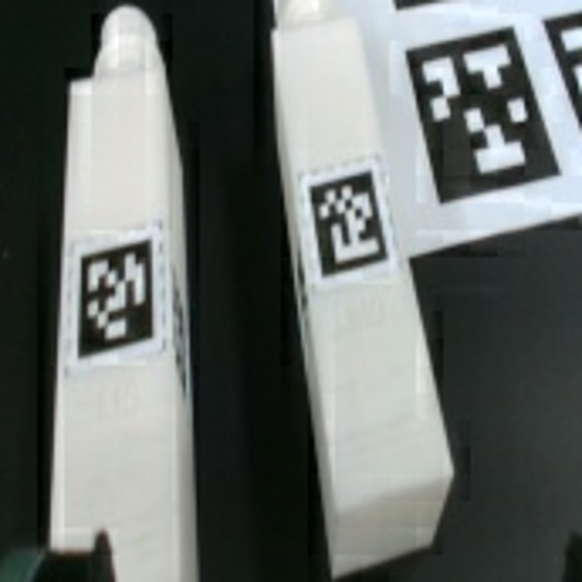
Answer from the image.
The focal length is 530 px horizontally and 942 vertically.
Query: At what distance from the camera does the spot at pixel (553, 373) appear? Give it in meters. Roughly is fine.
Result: Around 0.17 meters.
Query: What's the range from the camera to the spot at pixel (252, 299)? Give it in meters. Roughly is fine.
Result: Maybe 0.19 meters.
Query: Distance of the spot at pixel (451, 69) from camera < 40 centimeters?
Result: Yes
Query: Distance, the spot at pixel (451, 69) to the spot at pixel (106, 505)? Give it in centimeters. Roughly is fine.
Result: approx 16 centimeters
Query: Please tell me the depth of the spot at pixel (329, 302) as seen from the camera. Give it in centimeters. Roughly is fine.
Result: The spot at pixel (329, 302) sits about 15 centimeters away.
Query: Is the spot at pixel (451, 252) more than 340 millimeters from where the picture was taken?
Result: No
